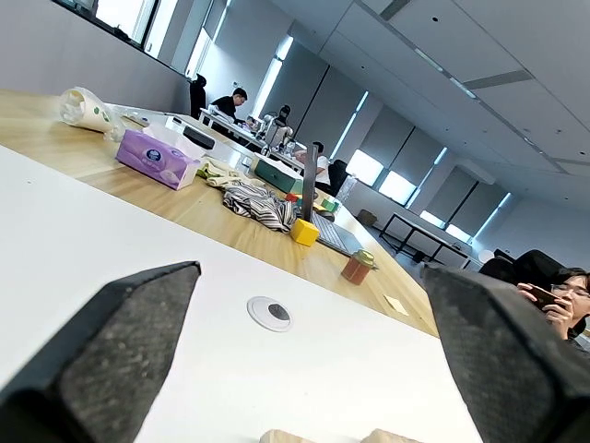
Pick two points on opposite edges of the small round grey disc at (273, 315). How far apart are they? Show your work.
Physical span ≈ 6.1 cm
Edges: (248, 300), (290, 326)
Apparent span = √((290 − 248)² + (326 − 300)²) = 49 px
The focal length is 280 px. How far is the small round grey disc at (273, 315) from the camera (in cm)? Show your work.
Distance from the camera = focal length × physical span / apparent span = 280 × 6.1 / 49 = 34.9 cm
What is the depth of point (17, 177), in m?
0.317
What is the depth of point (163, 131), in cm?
62.1
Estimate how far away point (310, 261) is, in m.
0.610
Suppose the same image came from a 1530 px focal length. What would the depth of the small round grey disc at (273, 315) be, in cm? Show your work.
Distance from the camera = focal length × physical span / apparent span = 1530 × 6.1 / 49 = 190.5 cm
